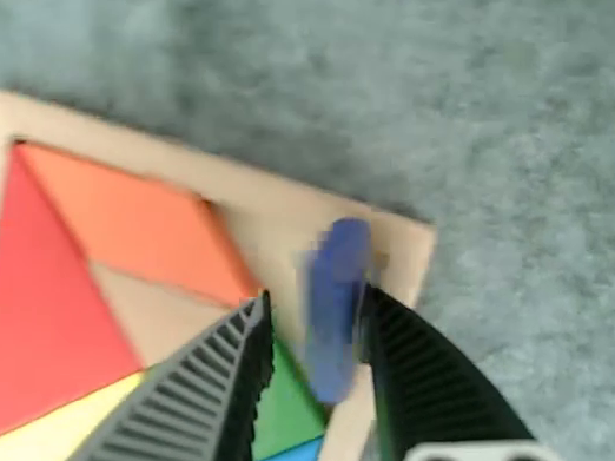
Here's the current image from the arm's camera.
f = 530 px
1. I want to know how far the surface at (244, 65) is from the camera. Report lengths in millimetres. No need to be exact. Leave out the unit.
132
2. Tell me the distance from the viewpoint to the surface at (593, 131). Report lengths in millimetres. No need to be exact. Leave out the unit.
121
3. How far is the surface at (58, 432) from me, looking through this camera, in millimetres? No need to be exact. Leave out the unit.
151
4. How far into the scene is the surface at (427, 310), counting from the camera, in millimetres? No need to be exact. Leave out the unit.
135
